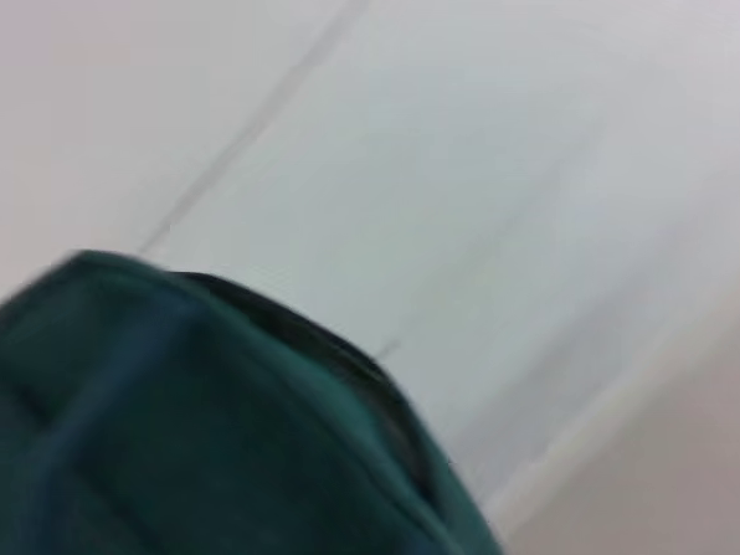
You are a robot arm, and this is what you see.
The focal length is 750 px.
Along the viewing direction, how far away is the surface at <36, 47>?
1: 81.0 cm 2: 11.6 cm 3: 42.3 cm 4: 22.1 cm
3
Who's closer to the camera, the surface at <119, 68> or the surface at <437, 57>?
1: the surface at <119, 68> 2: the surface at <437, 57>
1
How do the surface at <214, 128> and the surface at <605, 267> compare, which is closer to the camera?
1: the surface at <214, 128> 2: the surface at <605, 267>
1
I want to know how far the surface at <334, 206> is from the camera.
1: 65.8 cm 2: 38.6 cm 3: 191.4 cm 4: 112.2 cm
1
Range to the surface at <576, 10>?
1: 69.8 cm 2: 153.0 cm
1
